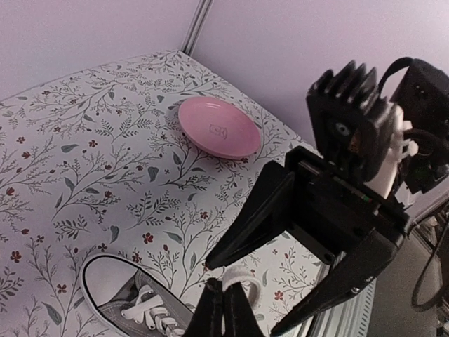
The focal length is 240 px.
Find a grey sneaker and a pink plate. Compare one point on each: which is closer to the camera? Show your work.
Grey sneaker: pixel (136, 307), depth: about 20.9 cm
Pink plate: pixel (219, 128), depth: about 55.1 cm
Compare the depths: 20.9 < 55.1
Closer: grey sneaker
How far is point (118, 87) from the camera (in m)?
0.514
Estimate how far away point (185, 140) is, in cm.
48.9
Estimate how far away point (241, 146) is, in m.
0.537
